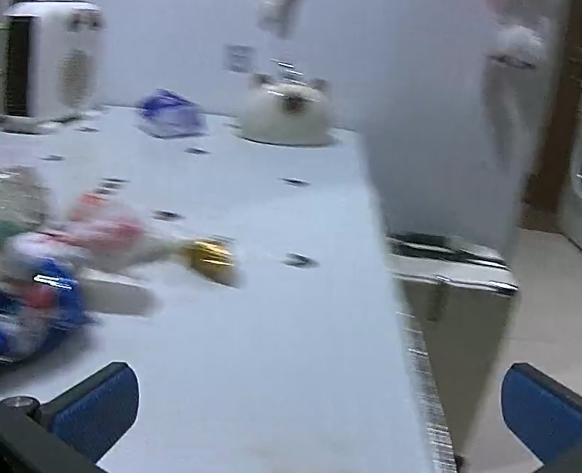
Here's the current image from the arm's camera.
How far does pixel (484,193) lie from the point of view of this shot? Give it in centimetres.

about 117.9 centimetres

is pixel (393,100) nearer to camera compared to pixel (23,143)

no

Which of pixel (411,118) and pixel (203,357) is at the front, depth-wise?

pixel (203,357)

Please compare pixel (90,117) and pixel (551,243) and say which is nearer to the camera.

pixel (90,117)

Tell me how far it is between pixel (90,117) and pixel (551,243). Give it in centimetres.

about 254.5 centimetres

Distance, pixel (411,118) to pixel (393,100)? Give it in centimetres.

about 5.5 centimetres

